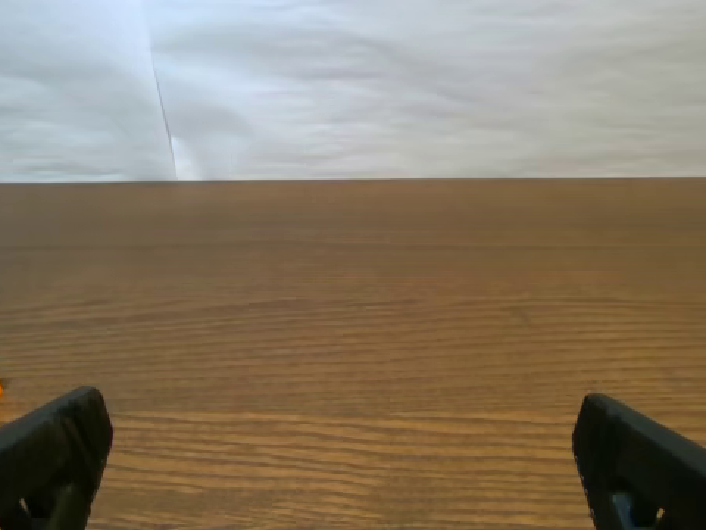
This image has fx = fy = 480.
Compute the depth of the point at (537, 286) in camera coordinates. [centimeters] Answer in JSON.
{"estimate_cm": 44}
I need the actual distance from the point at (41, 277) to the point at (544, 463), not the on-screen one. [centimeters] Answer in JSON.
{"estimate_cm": 45}
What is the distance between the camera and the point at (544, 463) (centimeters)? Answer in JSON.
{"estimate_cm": 28}
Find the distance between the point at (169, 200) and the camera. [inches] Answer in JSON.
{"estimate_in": 23}
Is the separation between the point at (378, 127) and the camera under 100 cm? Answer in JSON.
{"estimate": true}
